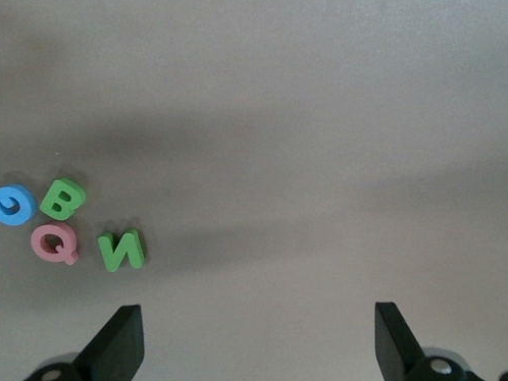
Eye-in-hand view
The separation between the fingertips and the small green foam letter at <130, 247> measures 7.2 inches.
